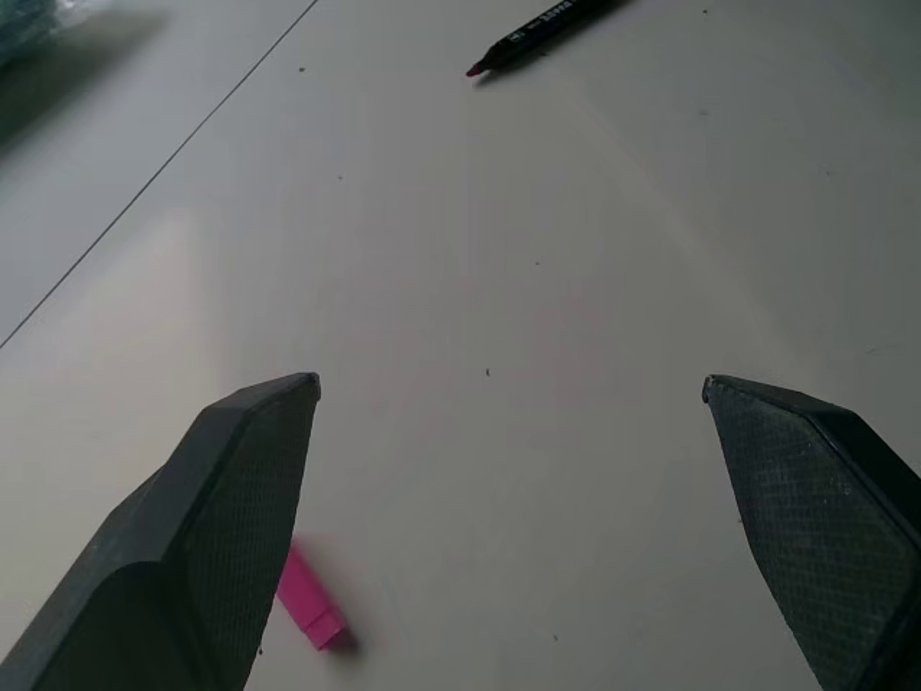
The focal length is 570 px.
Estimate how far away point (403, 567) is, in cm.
14.7
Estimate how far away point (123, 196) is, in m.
0.210
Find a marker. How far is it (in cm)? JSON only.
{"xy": [525, 39], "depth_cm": 25.2}
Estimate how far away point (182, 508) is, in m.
0.060
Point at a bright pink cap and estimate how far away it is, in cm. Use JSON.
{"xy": [302, 593], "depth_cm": 14.4}
